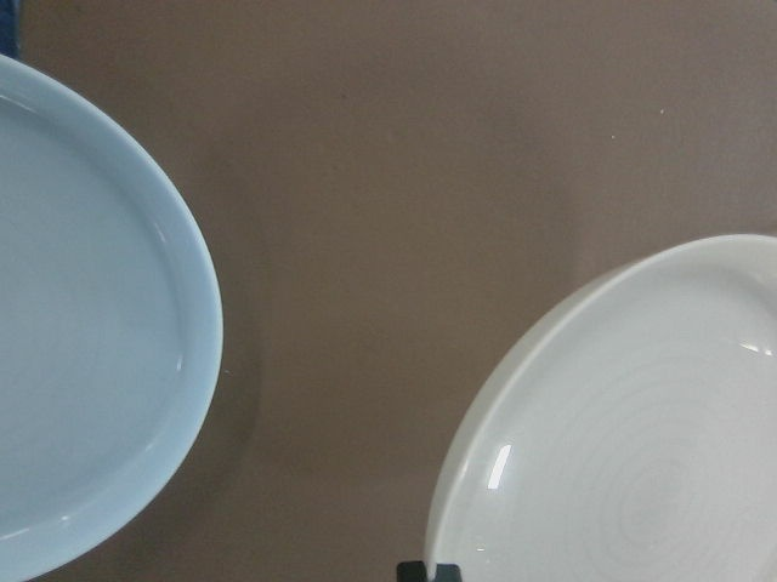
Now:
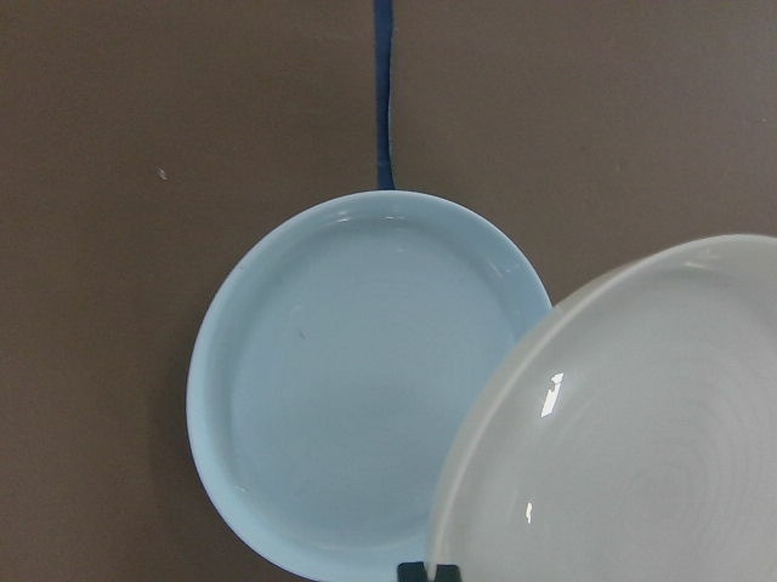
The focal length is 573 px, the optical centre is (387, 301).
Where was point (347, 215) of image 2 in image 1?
out of view
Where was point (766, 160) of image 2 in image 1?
[595, 187]
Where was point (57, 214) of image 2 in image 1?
out of view
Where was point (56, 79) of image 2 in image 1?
out of view
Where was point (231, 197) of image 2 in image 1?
out of view
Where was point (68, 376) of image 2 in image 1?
out of view
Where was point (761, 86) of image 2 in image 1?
[607, 93]
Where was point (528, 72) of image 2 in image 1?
out of view
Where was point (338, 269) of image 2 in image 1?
out of view
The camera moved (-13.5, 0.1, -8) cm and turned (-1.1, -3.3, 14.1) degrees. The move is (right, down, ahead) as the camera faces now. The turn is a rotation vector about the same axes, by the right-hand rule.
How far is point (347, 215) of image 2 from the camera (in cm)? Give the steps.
Same point in image 1: out of view, so can't triangulate
Depth by eye: about 25.1 cm
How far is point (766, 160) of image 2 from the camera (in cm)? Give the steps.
Same point in image 1: (595, 187)
Lens distortion: small
Without the rotation = (595, 187) rotated by (1.1, 3.3, -14.1) degrees = (597, 120)
Disparity in x = 597 - 766 = -169 px
Pixels from centre = 597 - 387 = 210 px
Depth = (focal length * move right - pixels from centre * move ahead) / disparity = (573 * (-13.5) - 210 * (-8)) / (-169) = (-7735.5 - (-1680)) / (-169) = -6055.5 / (-169) = 35.8 cm
